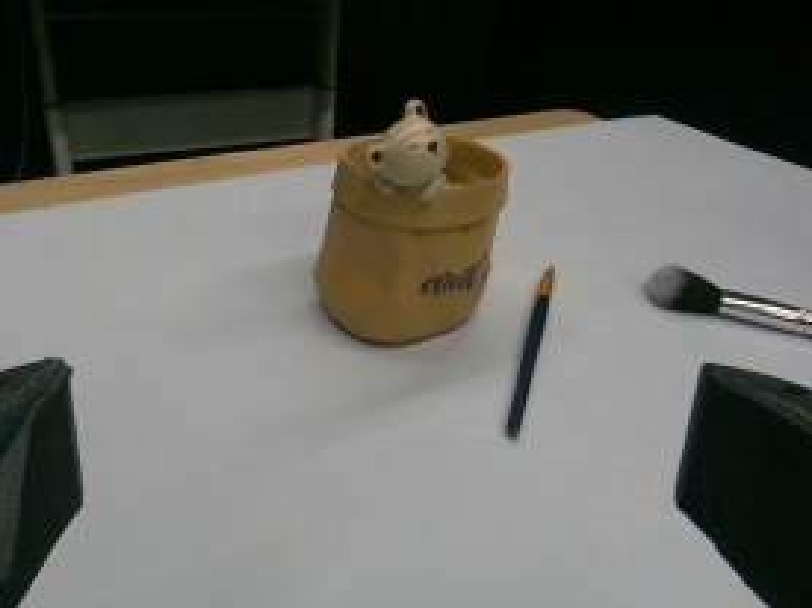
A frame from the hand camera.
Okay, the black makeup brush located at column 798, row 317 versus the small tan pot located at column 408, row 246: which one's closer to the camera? The small tan pot.
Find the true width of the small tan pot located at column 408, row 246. 7.5 cm.
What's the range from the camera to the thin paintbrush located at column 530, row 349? 30.0 cm.
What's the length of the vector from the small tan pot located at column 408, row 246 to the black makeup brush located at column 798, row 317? 21.6 cm.
